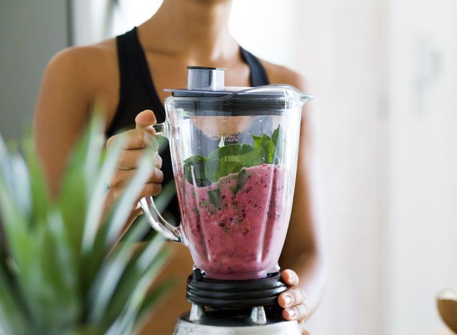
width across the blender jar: 162 mm
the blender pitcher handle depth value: 969 mm
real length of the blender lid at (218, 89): 151 mm
